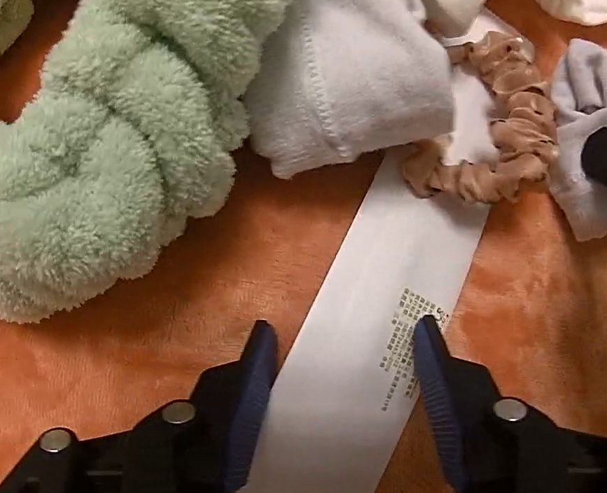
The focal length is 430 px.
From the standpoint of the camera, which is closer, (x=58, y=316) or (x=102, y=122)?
(x=102, y=122)

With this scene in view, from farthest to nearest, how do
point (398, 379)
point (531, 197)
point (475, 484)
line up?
point (531, 197)
point (398, 379)
point (475, 484)

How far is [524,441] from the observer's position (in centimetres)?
6.7

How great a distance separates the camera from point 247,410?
93 millimetres

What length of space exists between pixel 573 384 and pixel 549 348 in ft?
0.063

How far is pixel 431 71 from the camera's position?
9.8 cm

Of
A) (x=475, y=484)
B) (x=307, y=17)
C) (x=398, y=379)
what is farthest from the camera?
(x=398, y=379)

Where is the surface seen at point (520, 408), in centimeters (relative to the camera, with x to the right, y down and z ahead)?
(4.4, 3.4, 7.6)

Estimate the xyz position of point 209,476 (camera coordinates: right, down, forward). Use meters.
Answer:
(-0.018, 0.043, 0.071)

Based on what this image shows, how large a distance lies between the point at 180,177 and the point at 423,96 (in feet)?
0.202

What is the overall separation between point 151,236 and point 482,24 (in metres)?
0.158

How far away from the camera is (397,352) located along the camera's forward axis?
0.414 feet

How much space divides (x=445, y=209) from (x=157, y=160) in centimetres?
9.5

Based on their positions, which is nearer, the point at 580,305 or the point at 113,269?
the point at 113,269

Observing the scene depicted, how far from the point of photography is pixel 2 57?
0.411 feet

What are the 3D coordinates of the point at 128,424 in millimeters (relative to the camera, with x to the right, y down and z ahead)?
(-51, 51, 110)

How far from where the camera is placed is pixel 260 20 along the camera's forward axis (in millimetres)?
78

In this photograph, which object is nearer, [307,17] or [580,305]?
[307,17]

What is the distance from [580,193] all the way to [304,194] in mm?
97

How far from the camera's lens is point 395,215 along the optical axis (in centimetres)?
13.4

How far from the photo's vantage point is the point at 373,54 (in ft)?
0.323

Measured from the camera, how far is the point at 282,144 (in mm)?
110

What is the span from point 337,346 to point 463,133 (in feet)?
0.273
